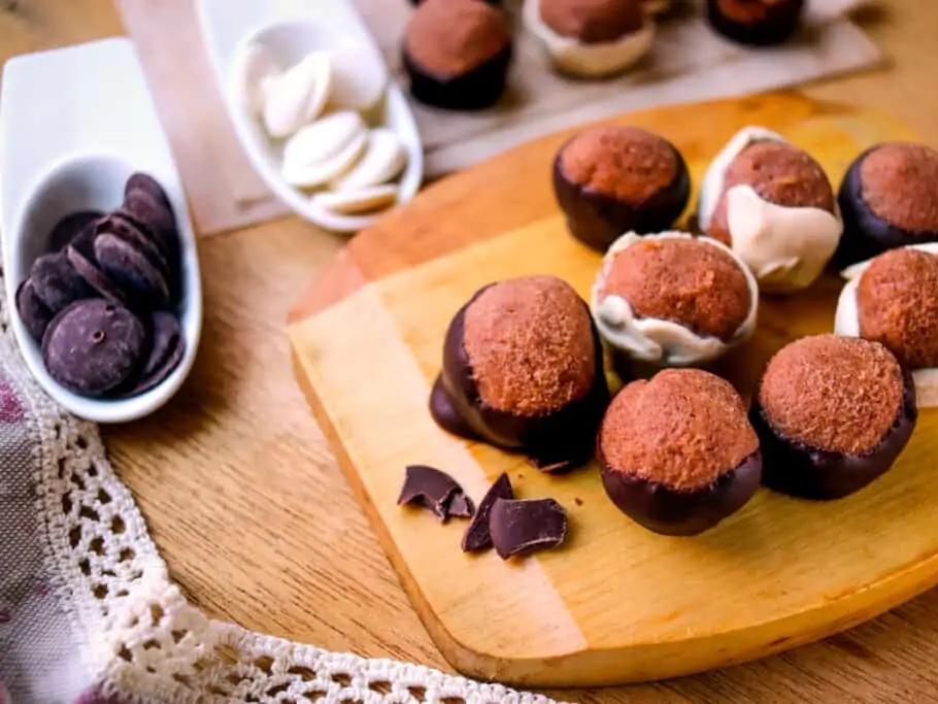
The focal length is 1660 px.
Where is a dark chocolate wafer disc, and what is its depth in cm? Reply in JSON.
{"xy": [93, 346], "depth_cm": 35.4}
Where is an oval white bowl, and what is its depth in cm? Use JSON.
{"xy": [287, 55], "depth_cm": 43.4}
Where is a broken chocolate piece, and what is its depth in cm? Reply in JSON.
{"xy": [482, 515], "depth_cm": 33.9}
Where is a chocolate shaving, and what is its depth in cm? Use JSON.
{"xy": [526, 526], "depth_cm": 33.5}
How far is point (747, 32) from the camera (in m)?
0.456
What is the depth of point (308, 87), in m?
0.412
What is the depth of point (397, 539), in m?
0.341
